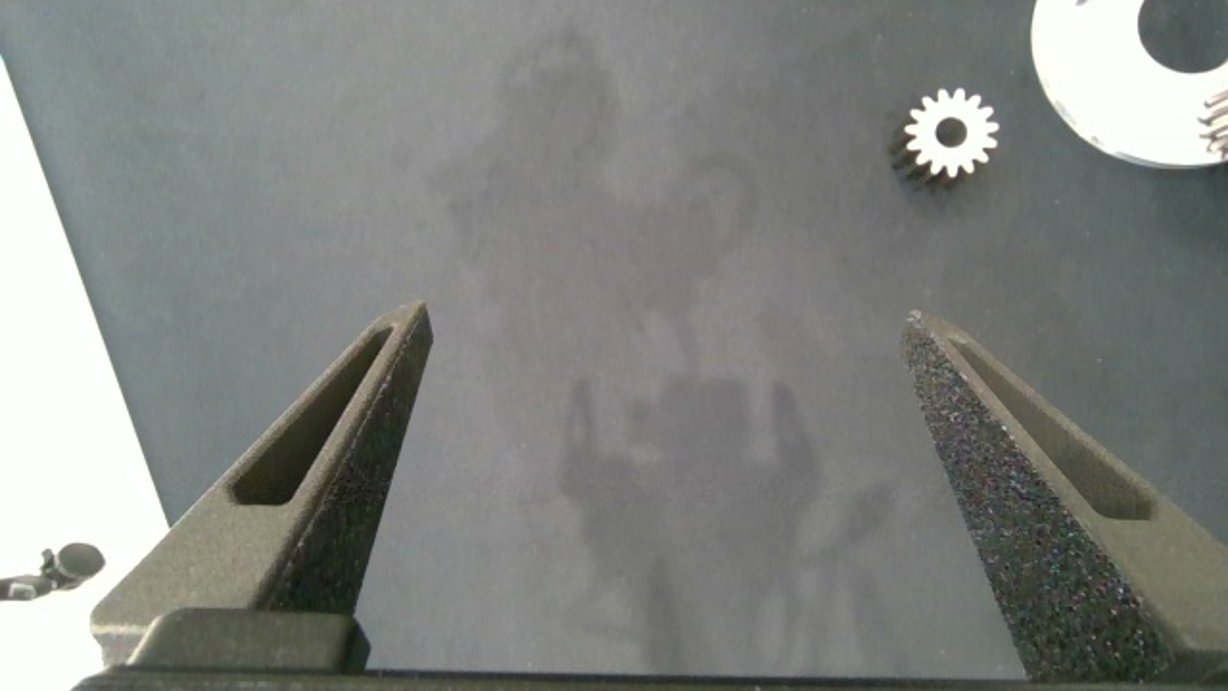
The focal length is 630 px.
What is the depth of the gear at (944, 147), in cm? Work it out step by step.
Actual size ≈ 4.3 cm
Endpoints: (928, 182), (969, 97)
Size in pixels = √((969 - 928)² + (182 - 97)²) = 94 px
Depth = focal length × actual size / size in pixels = 630 × 4.3 / 94 = 28.8 cm
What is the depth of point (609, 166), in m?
0.333
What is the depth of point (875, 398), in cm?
31.9
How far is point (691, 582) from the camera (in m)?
0.328
